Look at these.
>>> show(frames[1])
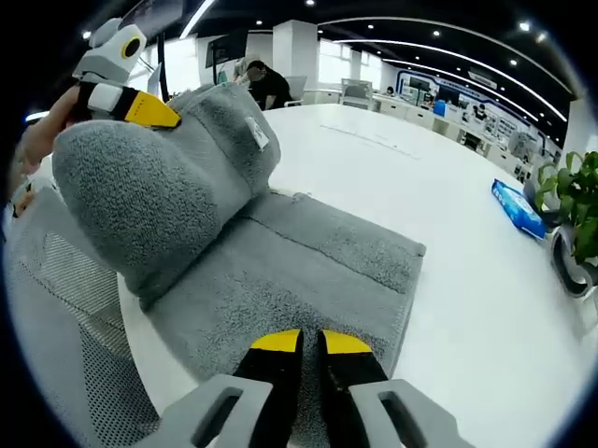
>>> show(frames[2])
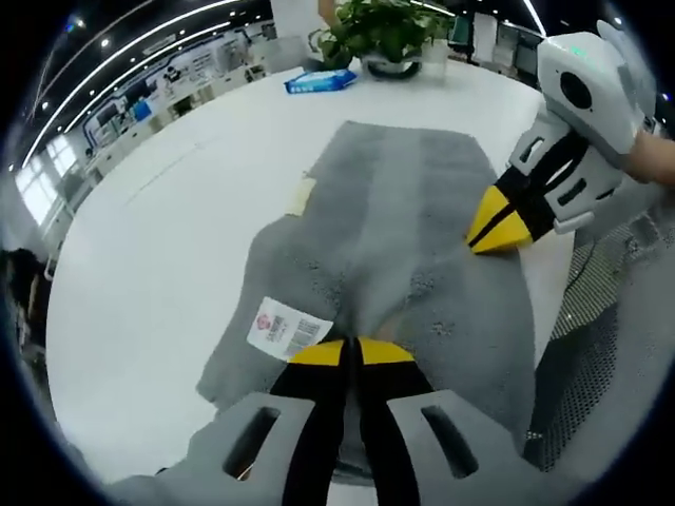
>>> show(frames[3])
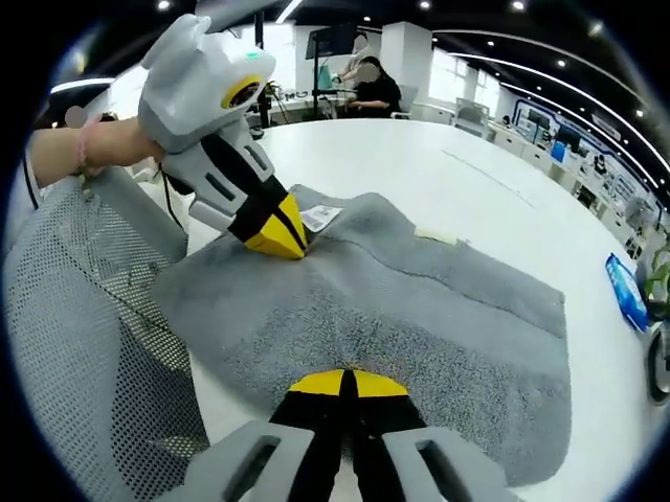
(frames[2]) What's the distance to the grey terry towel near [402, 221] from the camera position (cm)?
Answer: 16.7 cm.
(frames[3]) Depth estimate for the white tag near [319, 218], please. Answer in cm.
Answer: It's roughly 20.0 cm from the lens.
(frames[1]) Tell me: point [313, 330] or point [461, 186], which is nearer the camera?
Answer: Point [313, 330] is in front.
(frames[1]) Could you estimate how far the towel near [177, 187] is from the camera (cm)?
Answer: Looks like 11.1 cm.
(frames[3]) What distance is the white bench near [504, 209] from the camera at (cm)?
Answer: 28.6 cm from the camera.
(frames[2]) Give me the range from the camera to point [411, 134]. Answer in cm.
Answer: 25.0 cm.
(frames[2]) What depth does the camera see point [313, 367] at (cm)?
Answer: Roughly 8.0 cm.
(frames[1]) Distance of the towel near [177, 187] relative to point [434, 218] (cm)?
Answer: I get 27.8 cm.
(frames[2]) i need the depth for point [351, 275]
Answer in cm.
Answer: Somewhere near 14.1 cm.
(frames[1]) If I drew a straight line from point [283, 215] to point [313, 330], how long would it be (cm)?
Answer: ~11.0 cm
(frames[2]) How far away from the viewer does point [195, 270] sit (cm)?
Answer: I'd say 16.8 cm.
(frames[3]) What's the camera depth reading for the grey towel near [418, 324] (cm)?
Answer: The grey towel near [418, 324] sits about 13.5 cm away.
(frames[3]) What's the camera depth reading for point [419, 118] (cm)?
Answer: Looks like 277.8 cm.
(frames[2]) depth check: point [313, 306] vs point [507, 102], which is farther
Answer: Point [507, 102], by depth.
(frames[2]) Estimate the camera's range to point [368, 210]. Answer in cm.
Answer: 17.8 cm or so.
